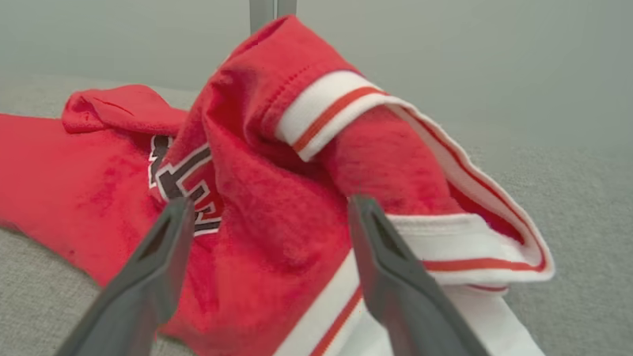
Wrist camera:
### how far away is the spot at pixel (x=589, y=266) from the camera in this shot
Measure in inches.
~8.8 in.

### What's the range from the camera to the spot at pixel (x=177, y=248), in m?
~0.086 m.

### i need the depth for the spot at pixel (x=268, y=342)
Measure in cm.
~13.6 cm.

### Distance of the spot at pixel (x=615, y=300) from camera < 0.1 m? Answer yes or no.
No.

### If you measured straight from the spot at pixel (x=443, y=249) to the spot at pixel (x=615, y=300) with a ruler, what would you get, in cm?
~13.6 cm.

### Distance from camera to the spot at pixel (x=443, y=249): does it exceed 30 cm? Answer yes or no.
No.

